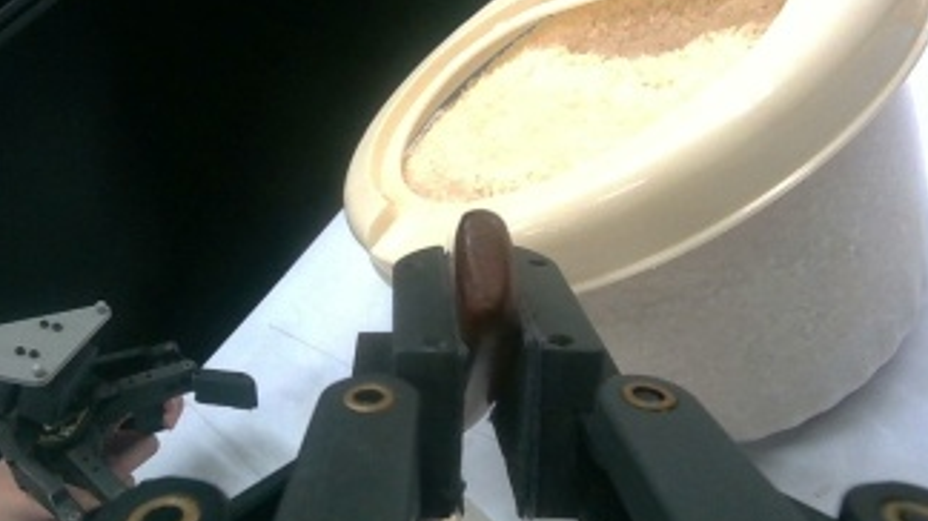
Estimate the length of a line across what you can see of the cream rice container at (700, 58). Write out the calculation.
True size ~ 19.4 cm
Opposite edges: (355, 160), (924, 184)
Size in pixels = sqrt((924 - 355)**2 + (184 - 160)**2) = 570 px
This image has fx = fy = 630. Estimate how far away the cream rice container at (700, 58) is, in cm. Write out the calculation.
Distance = focal length * true size / size in pixels = 630 * 19.4 / 570 = 21.4 cm
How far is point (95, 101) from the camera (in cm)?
105.4
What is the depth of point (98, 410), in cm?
35.4
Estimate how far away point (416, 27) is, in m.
1.421
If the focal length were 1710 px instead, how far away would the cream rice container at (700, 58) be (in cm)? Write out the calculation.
Distance = focal length * true size / size in pixels = 1710 * 19.4 / 570 = 58.2 cm
